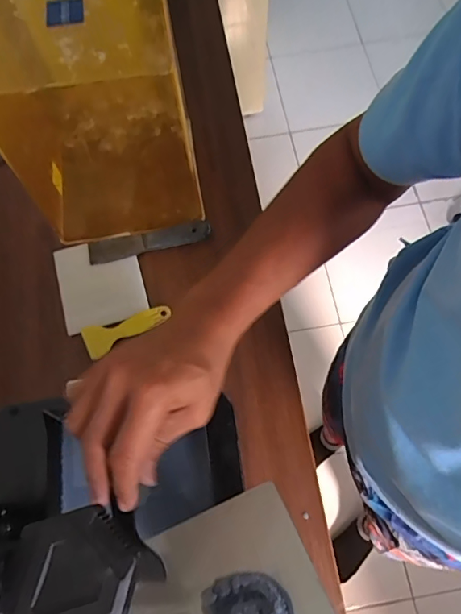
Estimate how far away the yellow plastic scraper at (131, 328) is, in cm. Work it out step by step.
Opposite edges: (85, 348), (168, 306)
Physical size ≈ 13.4 cm
Apparent size = √((168 − 85)² + (348 − 306)²) = 93 px
Focal length ≈ 460 px
Depth = focal length × physical size / apparent size = 460 × 13.4 / 93 = 66.3 cm
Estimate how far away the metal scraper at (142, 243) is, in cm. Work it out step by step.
Opposite edges: (89, 255), (210, 229)
Physical size ≈ 19.4 cm
Apparent size = √((210 − 89)² + (255 − 229)²) = 124 px
Depth = focal length × physical size / apparent size = 460 × 19.4 / 124 = 72.0 cm
